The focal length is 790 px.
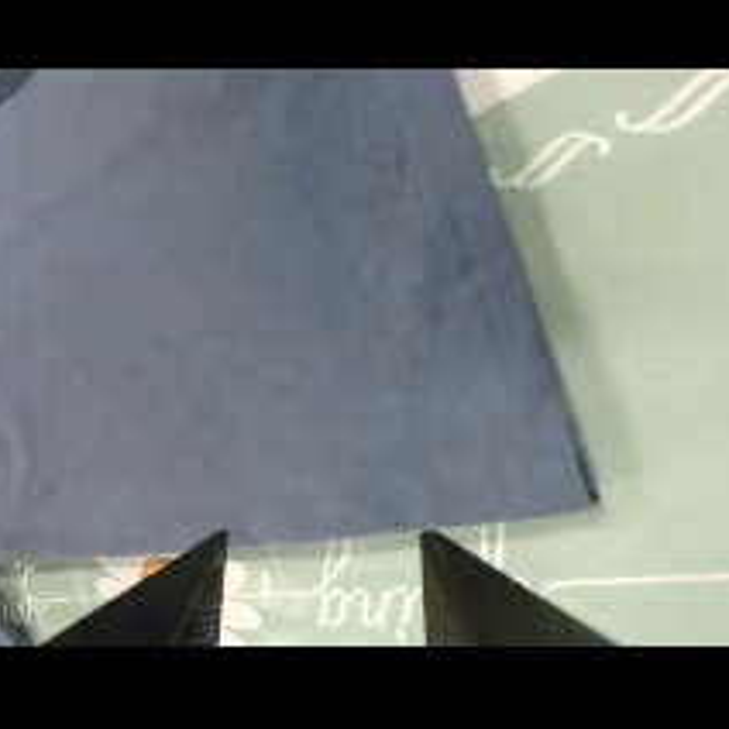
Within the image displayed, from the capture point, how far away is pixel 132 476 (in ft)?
1.180

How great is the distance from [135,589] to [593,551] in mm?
135

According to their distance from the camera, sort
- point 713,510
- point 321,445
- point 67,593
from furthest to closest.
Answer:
1. point 67,593
2. point 321,445
3. point 713,510

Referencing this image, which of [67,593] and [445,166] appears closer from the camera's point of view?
[445,166]

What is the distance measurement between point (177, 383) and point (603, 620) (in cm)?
18.7

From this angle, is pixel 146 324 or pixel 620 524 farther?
pixel 146 324

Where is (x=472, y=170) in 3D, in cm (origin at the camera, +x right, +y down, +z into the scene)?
(3.0, -5.4, 22.4)

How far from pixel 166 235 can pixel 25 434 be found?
0.551 ft

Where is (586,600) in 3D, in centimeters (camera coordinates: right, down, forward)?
(6.5, 6.9, 23.2)

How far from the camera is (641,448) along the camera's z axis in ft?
0.699

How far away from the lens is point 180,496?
1.120 ft

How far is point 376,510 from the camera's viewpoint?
273 mm

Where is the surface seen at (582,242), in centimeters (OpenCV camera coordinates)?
(5.7, -3.2, 21.1)

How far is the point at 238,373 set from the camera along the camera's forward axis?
301 mm

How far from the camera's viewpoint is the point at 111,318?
1.116ft

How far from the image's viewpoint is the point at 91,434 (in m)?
0.371

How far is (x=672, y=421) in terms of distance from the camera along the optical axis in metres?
0.207

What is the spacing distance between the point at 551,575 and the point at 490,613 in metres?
0.100

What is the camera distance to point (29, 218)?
35.8cm

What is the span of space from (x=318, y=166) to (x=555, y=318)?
0.091 metres

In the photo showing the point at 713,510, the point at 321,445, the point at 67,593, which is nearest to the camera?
the point at 713,510

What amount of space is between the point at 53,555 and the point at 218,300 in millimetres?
209

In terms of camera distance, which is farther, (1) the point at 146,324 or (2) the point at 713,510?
(1) the point at 146,324
